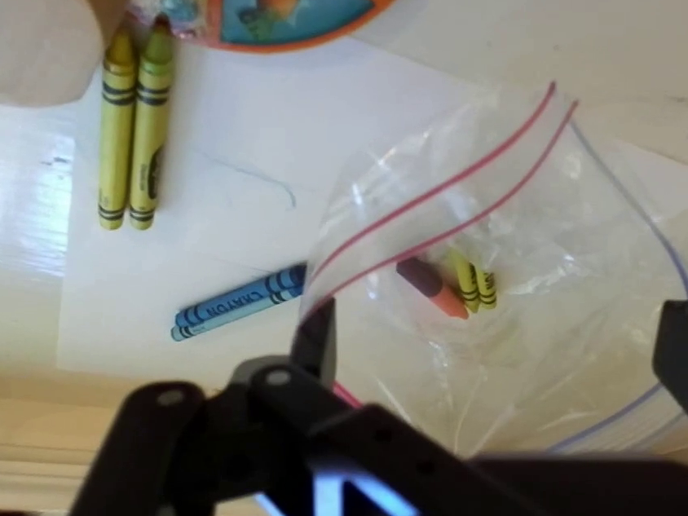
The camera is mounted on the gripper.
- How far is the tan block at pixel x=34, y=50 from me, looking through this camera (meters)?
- 0.136 m.
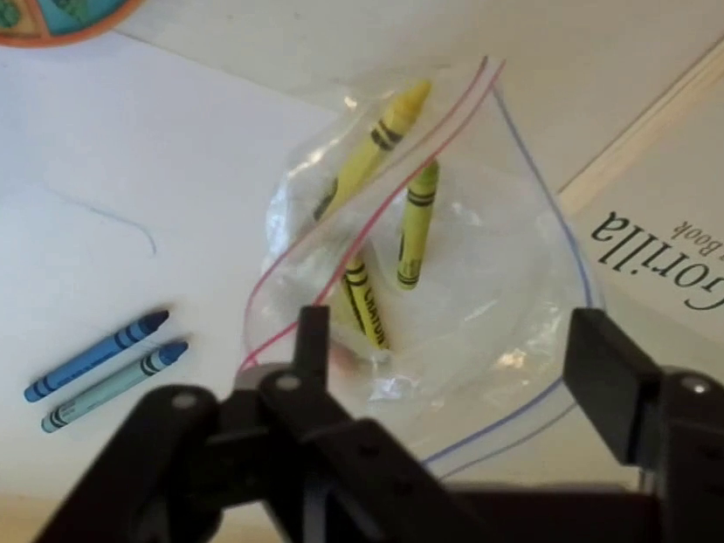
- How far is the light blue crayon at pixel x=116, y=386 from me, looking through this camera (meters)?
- 0.279 m.
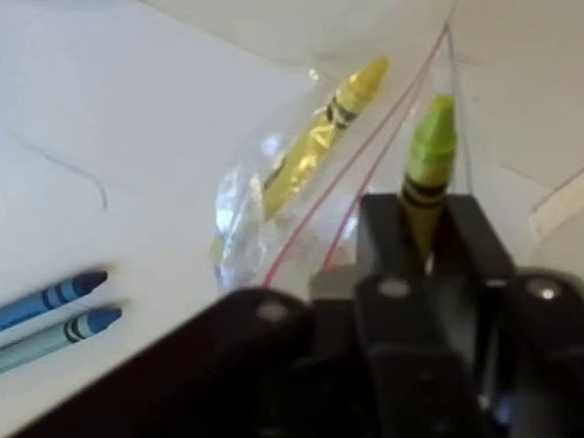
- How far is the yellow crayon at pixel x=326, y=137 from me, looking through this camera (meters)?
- 0.270 m.
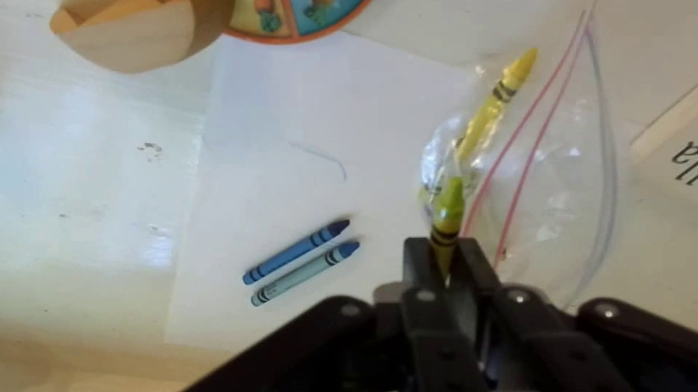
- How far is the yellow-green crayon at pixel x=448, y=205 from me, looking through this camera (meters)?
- 0.158 m.
